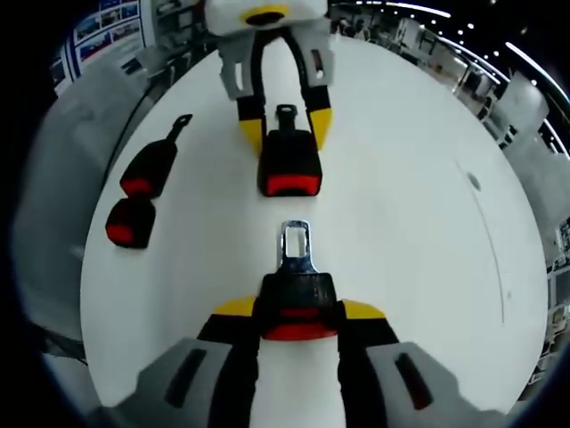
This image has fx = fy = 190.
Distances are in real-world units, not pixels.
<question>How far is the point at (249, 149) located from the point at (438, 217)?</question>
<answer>23.5 centimetres.</answer>
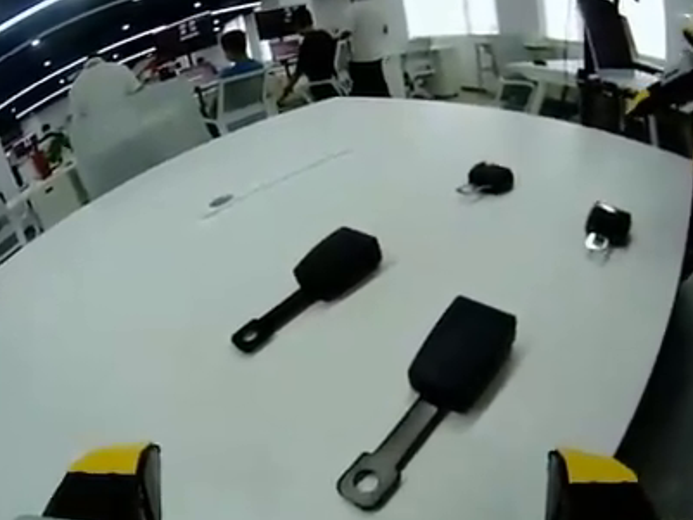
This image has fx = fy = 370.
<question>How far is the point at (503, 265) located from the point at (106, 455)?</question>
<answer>33.2 centimetres.</answer>
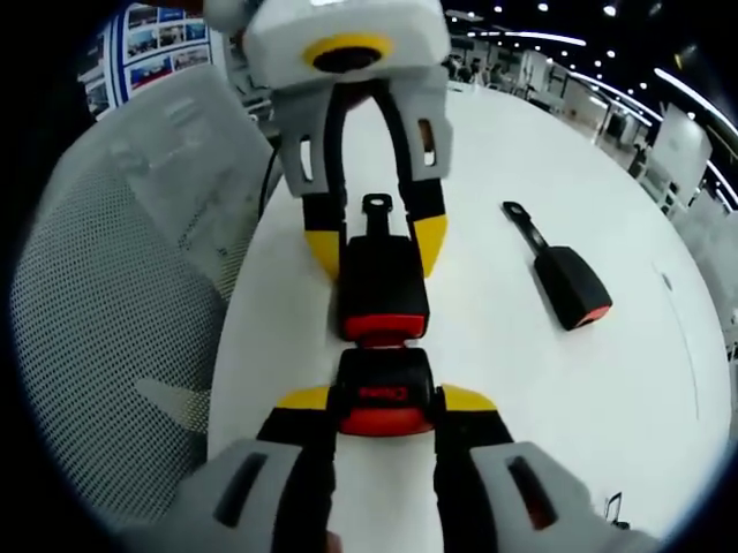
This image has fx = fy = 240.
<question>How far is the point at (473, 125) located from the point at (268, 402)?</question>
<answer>58.7 centimetres.</answer>
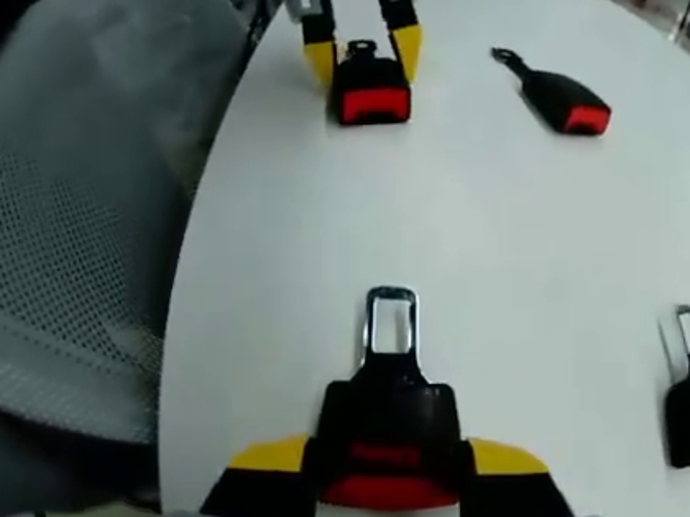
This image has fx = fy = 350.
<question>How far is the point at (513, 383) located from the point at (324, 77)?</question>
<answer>23.2 centimetres.</answer>
